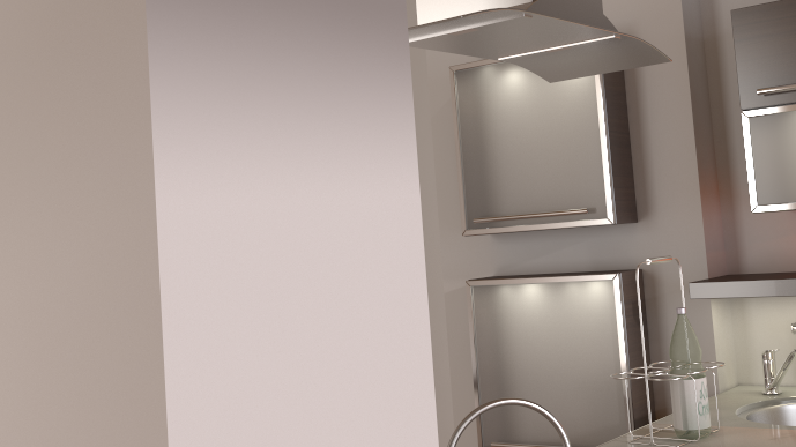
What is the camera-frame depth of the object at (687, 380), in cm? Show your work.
Edges: (681, 307), (694, 438)
Real span across the line of sight ≈ 33.0 cm
Span in the image = √((694 − 681)² + (438 − 307)²) = 132 px
Focal length ≈ 1020 px
Distance = focal length × real span ÷ span in the image = 1020 × 33.0 ÷ 132 = 255.0 cm
